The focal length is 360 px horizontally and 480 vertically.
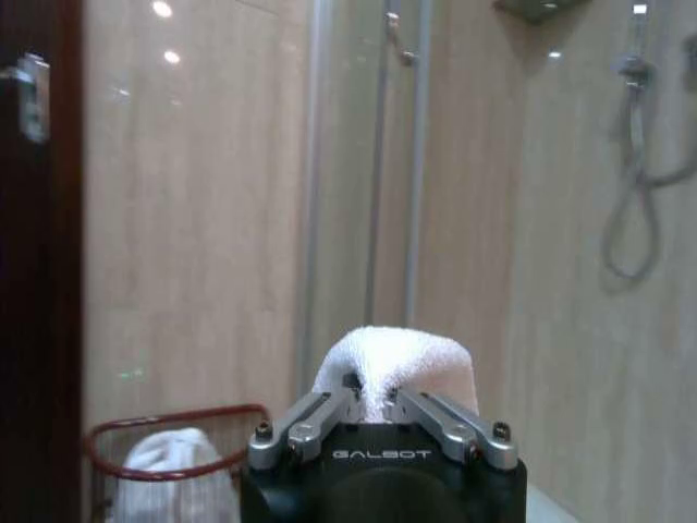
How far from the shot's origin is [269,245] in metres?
0.906

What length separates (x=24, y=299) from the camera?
2.432ft

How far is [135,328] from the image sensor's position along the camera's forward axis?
794mm

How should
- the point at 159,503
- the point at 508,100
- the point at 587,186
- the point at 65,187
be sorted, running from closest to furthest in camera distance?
the point at 159,503 < the point at 65,187 < the point at 587,186 < the point at 508,100

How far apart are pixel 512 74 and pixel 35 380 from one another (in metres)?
1.343

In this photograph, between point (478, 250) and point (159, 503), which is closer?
point (159, 503)

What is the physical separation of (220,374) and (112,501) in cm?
29.3

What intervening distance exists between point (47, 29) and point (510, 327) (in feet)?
4.225

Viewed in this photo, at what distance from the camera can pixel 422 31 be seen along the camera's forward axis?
65.1 cm

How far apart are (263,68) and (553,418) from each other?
1.043 m

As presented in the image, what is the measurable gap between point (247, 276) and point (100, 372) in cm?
35.2

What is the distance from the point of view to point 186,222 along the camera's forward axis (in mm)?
824

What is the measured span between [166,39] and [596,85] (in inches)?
41.27

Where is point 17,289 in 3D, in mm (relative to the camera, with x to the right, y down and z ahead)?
(-710, 35, 738)

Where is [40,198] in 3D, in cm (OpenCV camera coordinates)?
(-66.2, -10.8, 73.7)

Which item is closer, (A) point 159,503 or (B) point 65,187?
(A) point 159,503

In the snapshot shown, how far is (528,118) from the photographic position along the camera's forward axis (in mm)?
1059

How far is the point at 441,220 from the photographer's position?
1.004 m

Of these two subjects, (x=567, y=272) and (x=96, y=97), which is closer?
(x=96, y=97)

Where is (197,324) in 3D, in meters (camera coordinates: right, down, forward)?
(-0.378, 0.103, 0.849)

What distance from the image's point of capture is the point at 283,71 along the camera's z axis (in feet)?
2.912

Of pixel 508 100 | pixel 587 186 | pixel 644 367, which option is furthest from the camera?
pixel 508 100

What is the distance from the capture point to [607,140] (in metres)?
0.874
